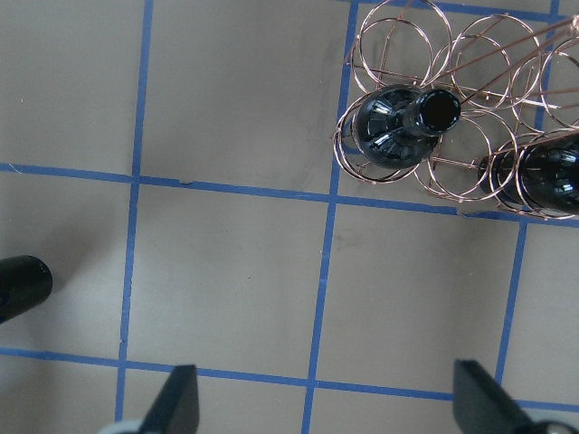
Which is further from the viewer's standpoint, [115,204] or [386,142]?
[115,204]

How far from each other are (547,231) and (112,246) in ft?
1.77

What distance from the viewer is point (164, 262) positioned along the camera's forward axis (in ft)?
1.73

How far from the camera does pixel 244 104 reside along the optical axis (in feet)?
1.66

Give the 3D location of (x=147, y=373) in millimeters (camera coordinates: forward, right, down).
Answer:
(542, -186, 202)

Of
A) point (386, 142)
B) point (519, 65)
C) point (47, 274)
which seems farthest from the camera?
point (47, 274)

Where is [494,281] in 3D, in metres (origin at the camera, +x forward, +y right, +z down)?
(0.522, 0.252, 0.080)

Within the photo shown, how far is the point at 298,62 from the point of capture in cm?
49.9

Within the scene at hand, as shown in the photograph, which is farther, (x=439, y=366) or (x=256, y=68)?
(x=439, y=366)

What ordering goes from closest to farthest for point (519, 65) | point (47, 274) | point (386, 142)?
1. point (386, 142)
2. point (519, 65)
3. point (47, 274)

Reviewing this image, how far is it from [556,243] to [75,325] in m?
0.61

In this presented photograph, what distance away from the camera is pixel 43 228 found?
0.53 metres

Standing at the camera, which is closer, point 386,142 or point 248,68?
point 386,142

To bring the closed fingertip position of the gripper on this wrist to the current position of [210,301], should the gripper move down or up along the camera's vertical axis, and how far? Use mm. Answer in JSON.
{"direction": "down", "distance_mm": 49}

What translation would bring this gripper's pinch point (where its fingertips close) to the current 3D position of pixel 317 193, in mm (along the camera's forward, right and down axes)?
(355, 21, -86)

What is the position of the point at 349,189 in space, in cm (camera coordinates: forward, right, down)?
(51.4, 7.1, -3.4)

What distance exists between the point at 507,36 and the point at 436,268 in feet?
0.95

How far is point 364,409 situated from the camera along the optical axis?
54.1cm

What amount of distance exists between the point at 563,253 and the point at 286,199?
0.35 m

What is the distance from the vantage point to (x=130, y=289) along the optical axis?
1.744 ft

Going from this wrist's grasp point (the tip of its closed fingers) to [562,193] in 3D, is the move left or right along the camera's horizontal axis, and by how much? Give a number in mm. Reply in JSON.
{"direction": "right", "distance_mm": 216}

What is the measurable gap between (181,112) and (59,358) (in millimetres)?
353

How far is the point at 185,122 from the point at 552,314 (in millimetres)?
513

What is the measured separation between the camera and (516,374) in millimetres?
534

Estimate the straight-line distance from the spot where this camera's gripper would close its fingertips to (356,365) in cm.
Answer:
40.4

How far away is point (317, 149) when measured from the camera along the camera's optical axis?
509 millimetres

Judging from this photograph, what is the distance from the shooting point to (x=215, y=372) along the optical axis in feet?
1.77
